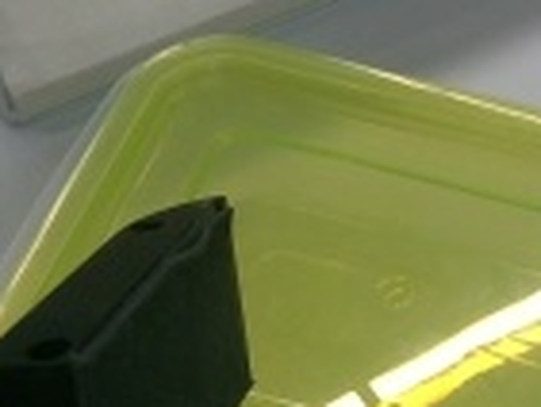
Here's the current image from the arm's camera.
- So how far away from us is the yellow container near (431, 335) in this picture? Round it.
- Roughly 21 cm.
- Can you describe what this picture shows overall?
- A translucent yellow-green plastic container with rounded corners fills most of the view, with bright reflections at the lower right. A black gripper part reaches in from the lower left. Behind the container is a grey surface with part of a pale object at the upper left.
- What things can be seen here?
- Yellow-green plastic container, black gripper part, pale object, grey surface
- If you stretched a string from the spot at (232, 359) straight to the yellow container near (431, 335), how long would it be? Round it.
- Roughly 12 cm.
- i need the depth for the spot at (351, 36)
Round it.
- Roughly 28 cm.
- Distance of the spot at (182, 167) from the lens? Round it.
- Roughly 21 cm.
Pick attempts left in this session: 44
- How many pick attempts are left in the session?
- 44 attempts
